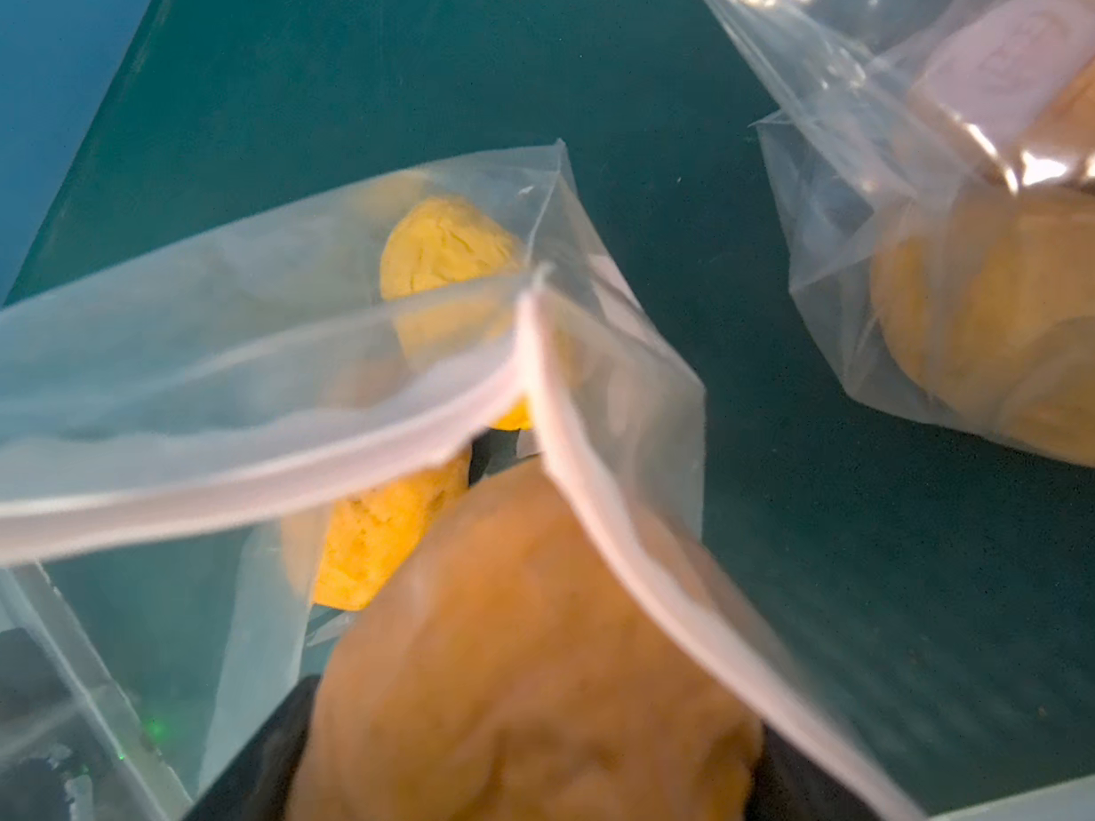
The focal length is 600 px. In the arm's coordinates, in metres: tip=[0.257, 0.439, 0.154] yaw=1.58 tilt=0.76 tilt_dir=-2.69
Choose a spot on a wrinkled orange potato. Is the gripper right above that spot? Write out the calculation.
Wrinkled orange potato: pixel (1083, 317)
Going straight down, the gripper lands at: (514, 724)
Offset right in the image ≈ 0.111 m
Offset up in the image ≈ 0.072 m
Image right, in the arm's axes = (cos(yaw), sin(yaw)) = (cos(1.58), sin(1.58)) = (-0.009, 1.000)
Image up, in the arm's axes = (-sin(yaw), cos(yaw)) = (-1.000, -0.009)
Move = offset right × image right + offset up × image up = 0.111 × (-0.009, 1.000) + 0.072 × (-1.000, -0.009) = (-0.073, 0.110) m
Goal = tip + move = (0.257, 0.439) + (-0.073, 0.110) = (0.184, 0.549) m
Distance to move = √((-0.073)² + 0.110²) = 0.132 m
Lined up (within 0.02 m)? 0.132 ≥ 0.02, so no
